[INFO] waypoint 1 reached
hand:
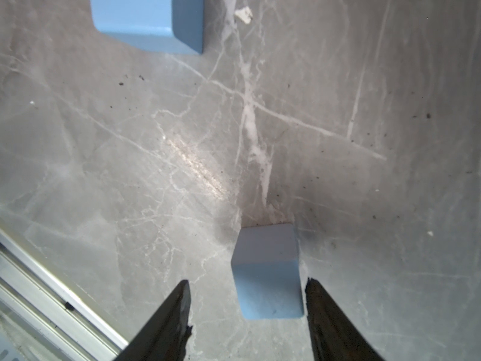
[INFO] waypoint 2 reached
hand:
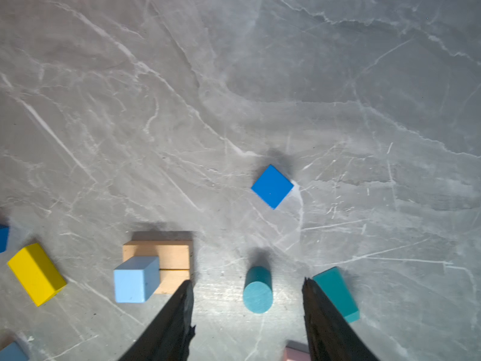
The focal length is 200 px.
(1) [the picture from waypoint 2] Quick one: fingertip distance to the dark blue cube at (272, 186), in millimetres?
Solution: 108 mm
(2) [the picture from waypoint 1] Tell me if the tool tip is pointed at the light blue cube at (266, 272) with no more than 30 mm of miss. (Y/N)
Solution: Y
